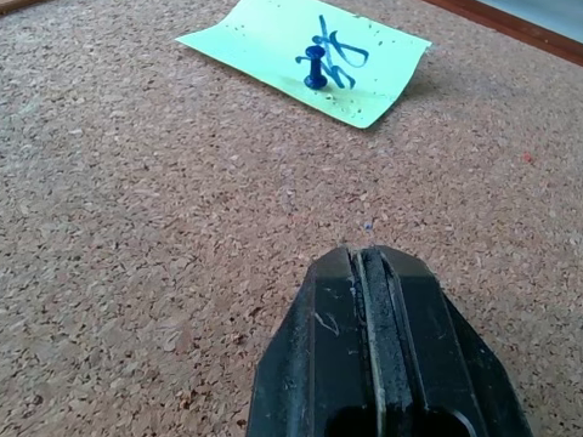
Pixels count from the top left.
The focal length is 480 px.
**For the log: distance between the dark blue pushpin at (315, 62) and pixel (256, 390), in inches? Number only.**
4.8

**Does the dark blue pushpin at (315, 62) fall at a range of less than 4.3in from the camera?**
no

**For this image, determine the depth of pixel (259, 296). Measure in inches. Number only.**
4.2

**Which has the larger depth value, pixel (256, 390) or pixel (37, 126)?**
pixel (37, 126)

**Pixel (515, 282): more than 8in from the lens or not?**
no

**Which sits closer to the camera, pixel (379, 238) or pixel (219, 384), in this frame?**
pixel (219, 384)

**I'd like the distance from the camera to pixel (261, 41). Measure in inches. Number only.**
7.0

